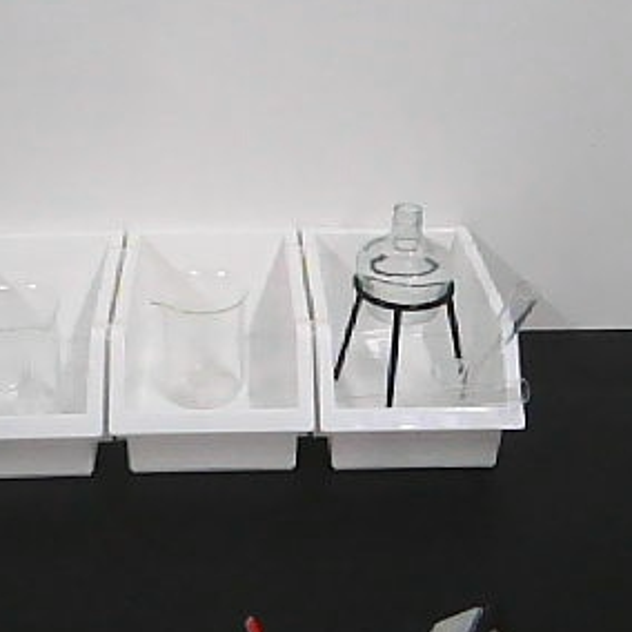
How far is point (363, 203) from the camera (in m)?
0.999
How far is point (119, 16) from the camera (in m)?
0.919
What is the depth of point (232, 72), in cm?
94.4
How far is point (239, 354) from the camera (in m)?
0.994
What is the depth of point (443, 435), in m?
0.830
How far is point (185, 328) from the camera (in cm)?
101.2
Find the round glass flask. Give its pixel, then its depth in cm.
(408, 265), 89.2 cm
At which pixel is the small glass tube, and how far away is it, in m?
(508, 332), 0.836 m
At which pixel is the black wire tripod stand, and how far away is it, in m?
(395, 328), 1.019 m
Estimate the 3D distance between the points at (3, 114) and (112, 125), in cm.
9.4
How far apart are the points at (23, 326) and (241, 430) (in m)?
0.273
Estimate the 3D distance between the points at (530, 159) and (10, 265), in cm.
47.9
